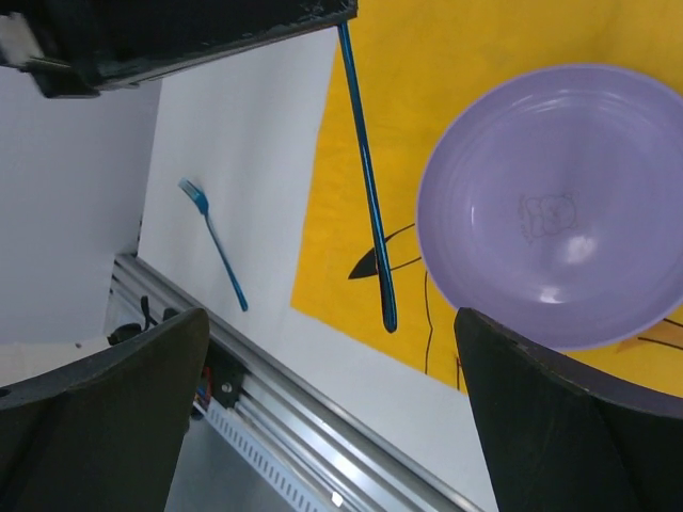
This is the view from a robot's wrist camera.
Could you check if pixel <543, 194> is closer to the camera than 58 cm? Write 1 for yes and 0 for no.
1
Could you check if pixel <14, 372> is closer to the camera than 20 cm? Write 1 for yes and 0 for no.
0
Could you check if pixel <80, 220> is closer to the camera than 110 cm? Write 1 for yes and 0 for no.
1
Could you check if pixel <56, 185> is closer to the camera than 40 cm? Write 1 for yes and 0 for no.
0
Could you check if pixel <312, 18> is closer to the camera than 9.9 cm? Write 1 for yes and 0 for no.
0
